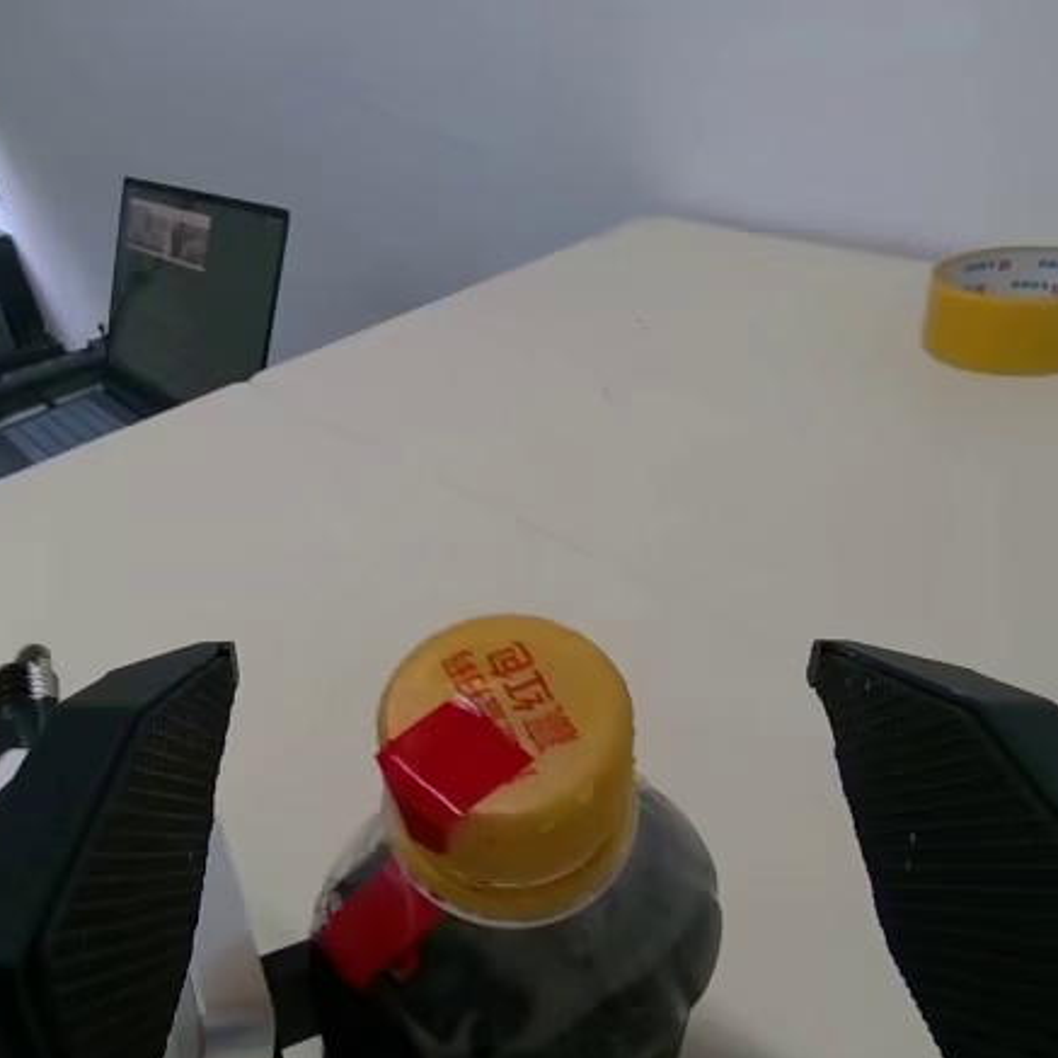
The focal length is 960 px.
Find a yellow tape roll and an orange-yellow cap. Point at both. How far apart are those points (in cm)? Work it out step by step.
Yellow tape roll: at (1010, 308), depth: about 45.6 cm
Orange-yellow cap: at (548, 836), depth: about 10.2 cm
Gap in the image plane: about 31.0 cm
Depth gap = 45.6 - 10.2 = 35.4 cm
Distance = sqrt(gap in the image plane^2 + depth gap^2) = sqrt(31.0^2 + 35.4^2) = 47.1 cm
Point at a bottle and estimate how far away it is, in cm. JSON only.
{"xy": [521, 921], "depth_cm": 11.7}
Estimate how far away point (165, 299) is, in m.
0.921
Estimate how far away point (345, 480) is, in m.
0.485
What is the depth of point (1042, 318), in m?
0.453
